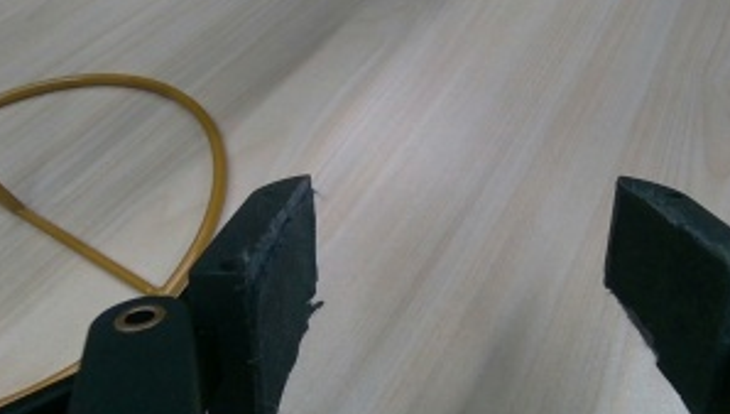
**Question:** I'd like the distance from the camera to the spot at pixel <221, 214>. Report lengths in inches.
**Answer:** Its depth is about 8.3 in.

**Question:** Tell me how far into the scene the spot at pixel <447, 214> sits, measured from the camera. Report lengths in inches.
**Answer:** The spot at pixel <447, 214> sits about 7.8 in away.

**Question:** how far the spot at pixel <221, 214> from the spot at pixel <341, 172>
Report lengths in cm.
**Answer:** Just about 4.9 cm.

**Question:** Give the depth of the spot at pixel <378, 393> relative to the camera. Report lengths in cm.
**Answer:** 16.5 cm from the camera.

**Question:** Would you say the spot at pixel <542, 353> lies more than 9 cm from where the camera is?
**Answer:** yes

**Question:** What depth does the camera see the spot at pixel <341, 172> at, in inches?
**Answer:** I'd estimate 8.5 in.

